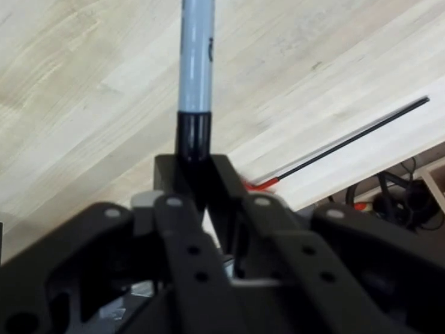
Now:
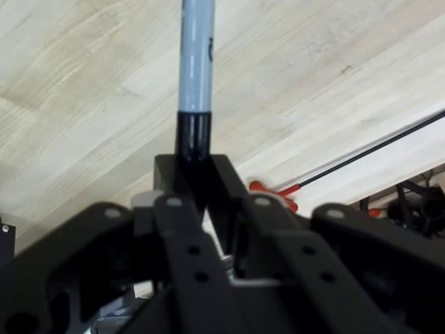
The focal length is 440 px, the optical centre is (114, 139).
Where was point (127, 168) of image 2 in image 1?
[111, 164]
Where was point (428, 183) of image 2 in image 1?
[412, 176]
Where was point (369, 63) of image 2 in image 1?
[338, 59]
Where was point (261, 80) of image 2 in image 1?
[236, 76]
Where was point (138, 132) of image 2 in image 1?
[119, 128]
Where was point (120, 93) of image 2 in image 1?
[100, 90]
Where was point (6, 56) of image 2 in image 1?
out of view
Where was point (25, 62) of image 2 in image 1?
[6, 60]
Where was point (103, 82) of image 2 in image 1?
[83, 80]
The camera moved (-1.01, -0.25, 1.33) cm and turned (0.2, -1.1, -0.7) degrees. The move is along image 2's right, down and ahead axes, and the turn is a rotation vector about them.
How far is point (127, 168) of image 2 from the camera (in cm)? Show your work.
Match in image 1: (111, 164)
Lens distortion: small
With the camera's turn undone = (111, 164) rotated by (-0.2, 1.1, 0.7) degrees = (119, 166)
Shift in x = 119 - 127 = -8 px, too small to triangulate
Depth by eye ≈ 52.1 cm
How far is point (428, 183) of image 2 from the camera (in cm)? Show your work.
Match in image 1: (412, 176)
Lens distortion: small
With the camera's turn undone = (412, 176) rotated by (-0.2, 1.1, 0.7) degrees = (424, 182)
Shift in x = 424 - 428 = -4 px, too small to triangulate
Depth by eye ≈ 246.3 cm
